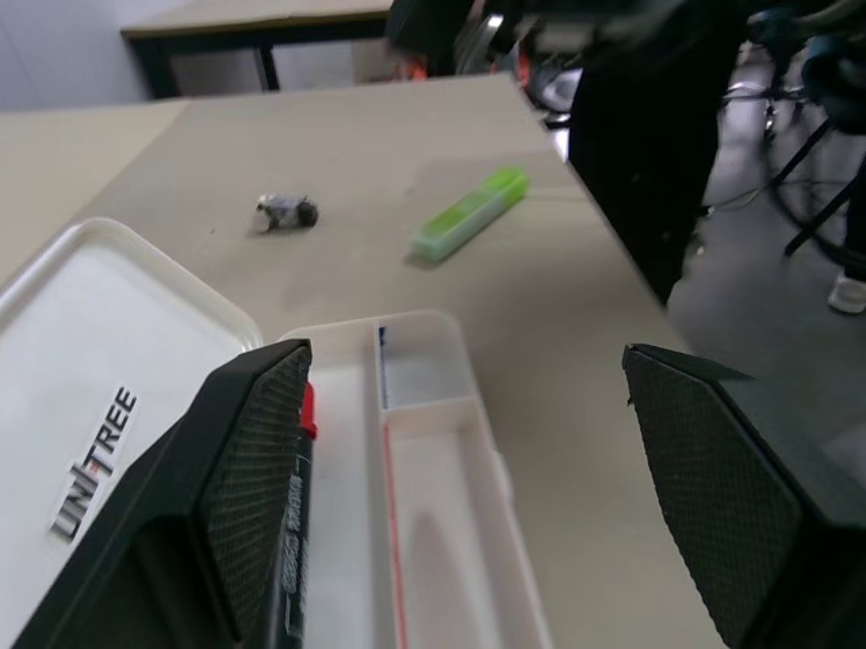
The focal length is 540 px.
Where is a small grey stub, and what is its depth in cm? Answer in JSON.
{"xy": [286, 210], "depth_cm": 35.5}
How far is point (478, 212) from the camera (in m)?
0.34
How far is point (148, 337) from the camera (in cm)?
19.1
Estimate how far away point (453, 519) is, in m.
0.18
